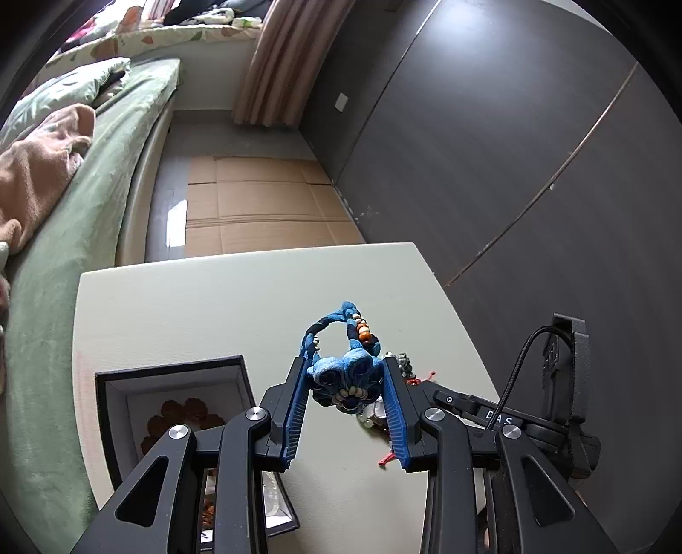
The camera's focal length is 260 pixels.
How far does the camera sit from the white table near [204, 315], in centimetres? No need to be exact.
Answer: 21 centimetres
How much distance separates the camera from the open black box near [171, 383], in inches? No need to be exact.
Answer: 6 inches
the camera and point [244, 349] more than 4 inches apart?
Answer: yes
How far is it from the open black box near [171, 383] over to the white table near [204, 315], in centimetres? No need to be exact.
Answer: 8 centimetres
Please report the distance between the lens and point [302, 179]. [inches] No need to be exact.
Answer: 45 inches
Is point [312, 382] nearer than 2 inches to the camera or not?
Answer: no
